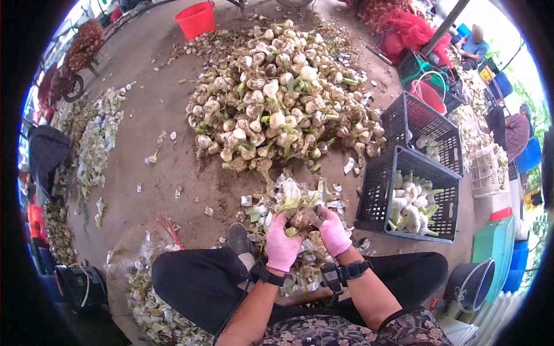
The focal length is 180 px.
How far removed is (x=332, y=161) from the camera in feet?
2.411

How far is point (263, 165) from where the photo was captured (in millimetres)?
660

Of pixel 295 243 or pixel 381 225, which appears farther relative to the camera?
pixel 381 225

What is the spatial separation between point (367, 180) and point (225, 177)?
59.0 centimetres

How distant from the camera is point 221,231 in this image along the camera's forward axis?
0.635 metres

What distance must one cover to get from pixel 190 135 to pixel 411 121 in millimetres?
1118

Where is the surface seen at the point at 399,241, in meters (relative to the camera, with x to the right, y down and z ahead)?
(0.521, 0.330, 0.657)

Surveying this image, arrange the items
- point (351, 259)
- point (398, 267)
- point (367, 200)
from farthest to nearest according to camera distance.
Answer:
point (367, 200) → point (398, 267) → point (351, 259)

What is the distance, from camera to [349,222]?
0.671 metres

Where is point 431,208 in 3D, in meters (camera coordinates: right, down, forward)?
(0.613, 0.164, 0.557)

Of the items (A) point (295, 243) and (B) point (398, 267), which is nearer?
(A) point (295, 243)

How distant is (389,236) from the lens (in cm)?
65.3

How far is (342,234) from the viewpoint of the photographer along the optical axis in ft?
1.111

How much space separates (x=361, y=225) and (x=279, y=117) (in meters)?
0.509

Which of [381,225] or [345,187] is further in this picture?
[345,187]

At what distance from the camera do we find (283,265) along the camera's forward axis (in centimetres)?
33.0

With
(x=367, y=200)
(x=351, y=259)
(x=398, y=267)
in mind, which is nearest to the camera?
(x=351, y=259)

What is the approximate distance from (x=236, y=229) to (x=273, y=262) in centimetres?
31.7

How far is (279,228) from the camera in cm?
35.2

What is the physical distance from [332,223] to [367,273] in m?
0.142

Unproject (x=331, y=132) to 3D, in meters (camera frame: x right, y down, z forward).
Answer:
(0.188, -0.163, 0.733)

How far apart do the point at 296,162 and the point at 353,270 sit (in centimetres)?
48.6

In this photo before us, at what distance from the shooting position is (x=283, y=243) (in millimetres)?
338
